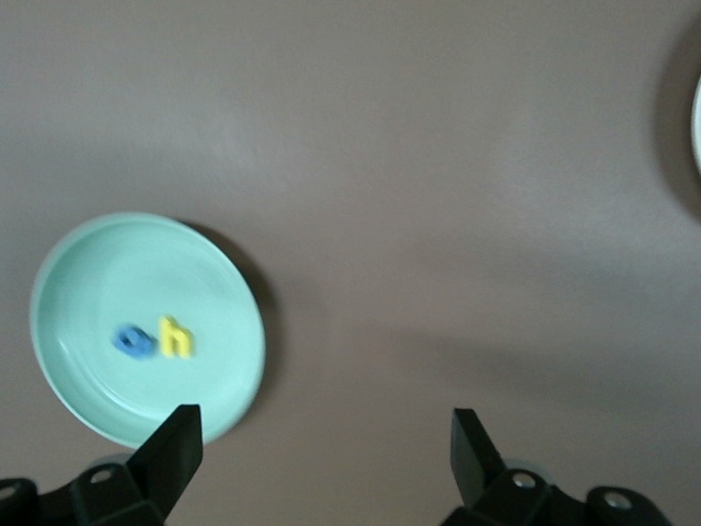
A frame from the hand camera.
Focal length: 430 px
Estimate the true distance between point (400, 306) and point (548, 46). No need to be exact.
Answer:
Around 0.22m.
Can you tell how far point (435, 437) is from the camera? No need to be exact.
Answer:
Around 0.36m.
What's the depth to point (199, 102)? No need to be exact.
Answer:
Around 0.34m.
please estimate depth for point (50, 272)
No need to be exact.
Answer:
Around 0.35m.
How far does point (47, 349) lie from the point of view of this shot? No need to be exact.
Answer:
Around 0.36m.
